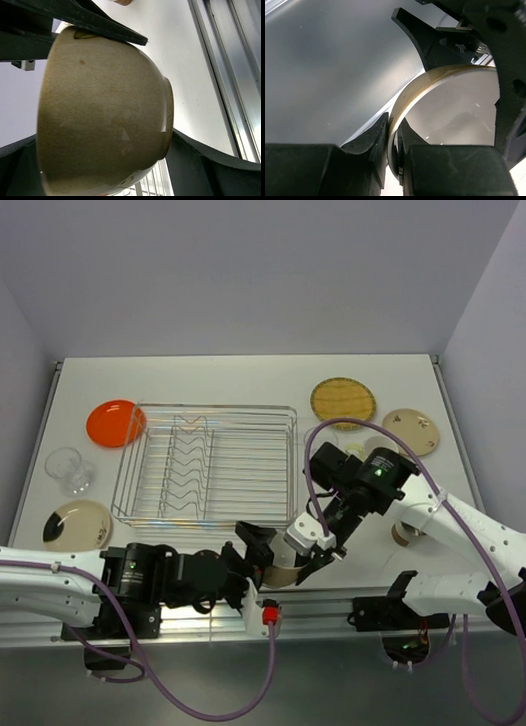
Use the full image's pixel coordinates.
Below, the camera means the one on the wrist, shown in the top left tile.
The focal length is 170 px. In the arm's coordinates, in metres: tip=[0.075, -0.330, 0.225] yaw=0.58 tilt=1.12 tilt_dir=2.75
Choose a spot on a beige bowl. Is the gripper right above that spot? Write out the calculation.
Beige bowl: at (102, 123)
Spot straight below the gripper: (213, 115)
Error right in the image ≈ 0.054 m (as if seen from straight overhead; perspective puts the point's pixel left of the landing spot)
Error up in the image ≈ 0.013 m (as if seen from straight overhead; perspective puts the point's pixel below the landing spot)
Image right, in the arm's axes = (cos(yaw), sin(yaw)) = (cos(0.58), sin(0.58)) = (0.836, 0.548)
Image up, in the arm's axes = (-sin(yaw), cos(yaw)) = (-0.548, 0.836)
Move = error right × image right + error up × image up = 0.054 × (0.836, 0.548) + 0.013 × (-0.548, 0.836) = (0.038, 0.040) m
Goal = tip + move = (0.075, -0.330) + (0.038, 0.040) = (0.113, -0.290) m
Distance to move = √(0.038² + 0.040²) = 0.055 m
Lined up (within 0.02 m)? 0.055 ≥ 0.02, so no
